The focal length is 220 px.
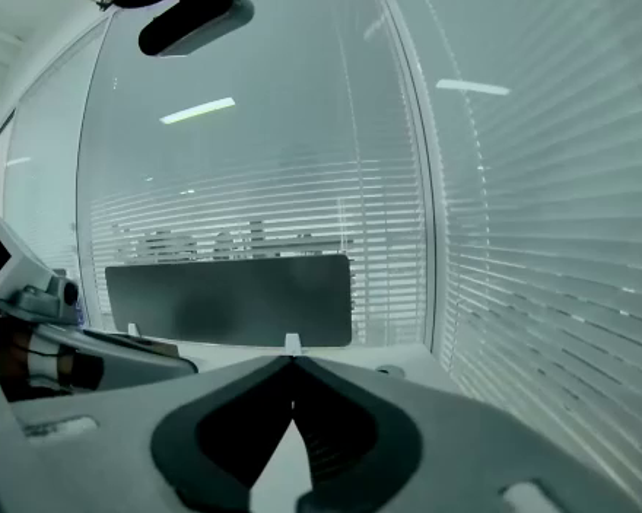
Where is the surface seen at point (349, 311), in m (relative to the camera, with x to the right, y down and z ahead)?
(0.068, 0.130, 0.520)

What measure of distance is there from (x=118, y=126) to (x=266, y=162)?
1.956ft

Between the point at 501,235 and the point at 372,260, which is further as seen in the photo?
the point at 372,260

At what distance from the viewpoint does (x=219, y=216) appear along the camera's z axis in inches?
21.21

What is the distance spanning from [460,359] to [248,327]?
49.2cm

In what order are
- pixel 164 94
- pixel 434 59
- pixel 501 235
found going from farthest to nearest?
pixel 164 94, pixel 434 59, pixel 501 235

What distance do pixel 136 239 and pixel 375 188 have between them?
715 mm

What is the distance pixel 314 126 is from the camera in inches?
20.17

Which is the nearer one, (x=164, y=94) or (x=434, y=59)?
(x=434, y=59)

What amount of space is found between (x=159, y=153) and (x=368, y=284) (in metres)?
0.711

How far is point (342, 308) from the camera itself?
51.8 centimetres

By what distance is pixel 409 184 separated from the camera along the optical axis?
52.5cm

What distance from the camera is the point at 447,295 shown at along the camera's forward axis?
50.1 centimetres

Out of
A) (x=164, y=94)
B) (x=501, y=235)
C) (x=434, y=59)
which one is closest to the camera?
(x=501, y=235)

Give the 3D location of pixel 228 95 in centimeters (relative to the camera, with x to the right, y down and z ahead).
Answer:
(-25.3, -45.9, 50.1)

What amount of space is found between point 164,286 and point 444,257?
73.0 cm

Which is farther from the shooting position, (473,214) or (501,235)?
(473,214)

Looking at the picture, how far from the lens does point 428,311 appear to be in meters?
0.545

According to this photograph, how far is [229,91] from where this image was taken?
50.0 cm

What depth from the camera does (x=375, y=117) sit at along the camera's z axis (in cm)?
50.6

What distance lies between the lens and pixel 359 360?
470 mm

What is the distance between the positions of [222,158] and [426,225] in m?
0.560

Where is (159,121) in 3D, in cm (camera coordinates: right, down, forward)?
(-49.3, -42.1, 50.9)
